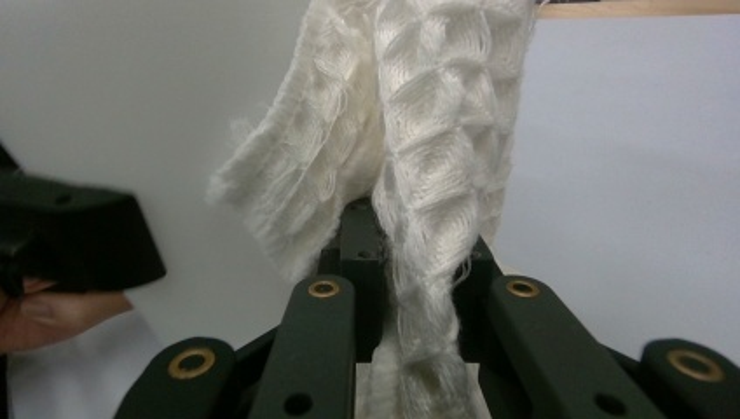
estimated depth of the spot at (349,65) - 3.5 inches.
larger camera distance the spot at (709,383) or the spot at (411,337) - The spot at (411,337).
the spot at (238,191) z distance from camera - 3.8 inches.
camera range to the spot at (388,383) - 3.1 inches.
